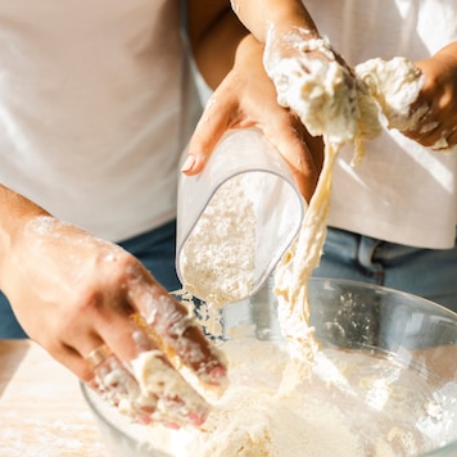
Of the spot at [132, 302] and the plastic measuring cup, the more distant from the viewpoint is the plastic measuring cup.
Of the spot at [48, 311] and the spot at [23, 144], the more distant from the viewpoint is the spot at [23, 144].
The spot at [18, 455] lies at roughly 78.6 cm from the camera.
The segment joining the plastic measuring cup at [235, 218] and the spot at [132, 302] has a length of 18.2 cm.
